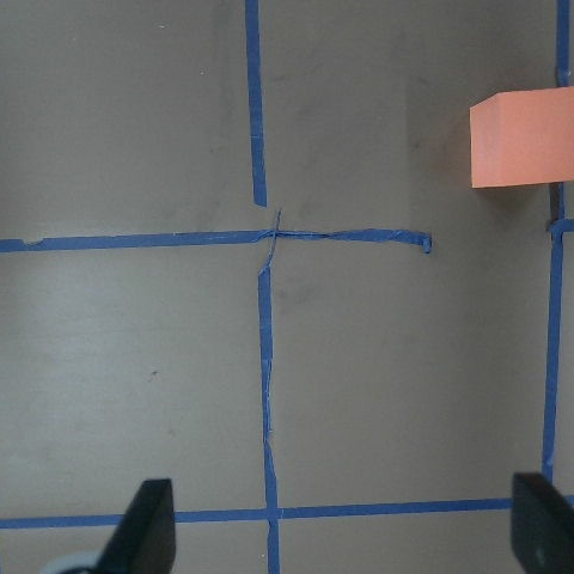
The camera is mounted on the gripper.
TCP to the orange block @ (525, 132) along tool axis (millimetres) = 233
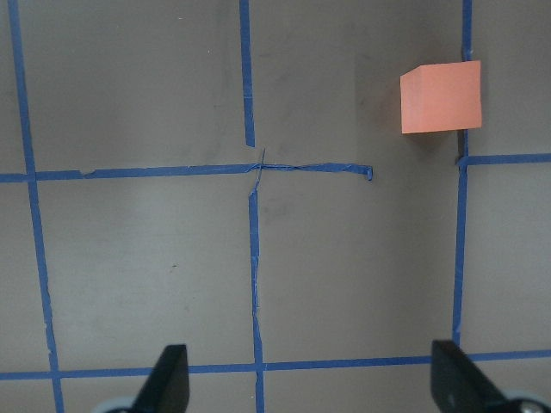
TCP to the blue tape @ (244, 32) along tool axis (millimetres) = 284
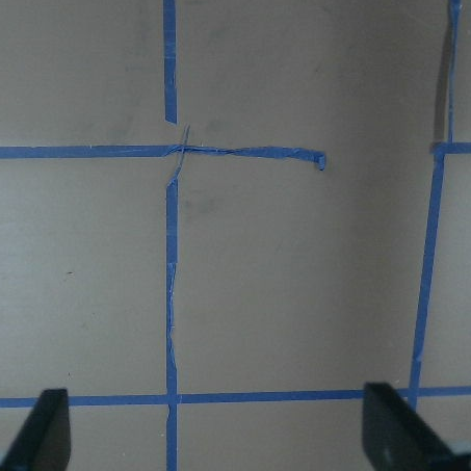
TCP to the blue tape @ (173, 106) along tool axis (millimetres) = 264
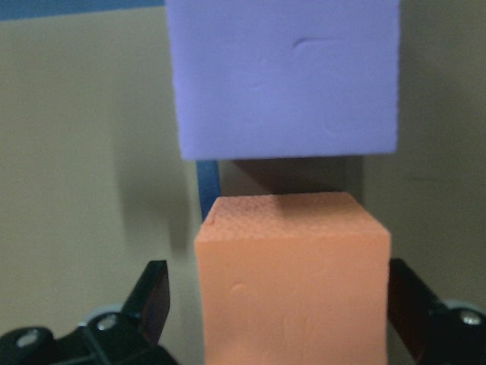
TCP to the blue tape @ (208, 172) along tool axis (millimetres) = 12
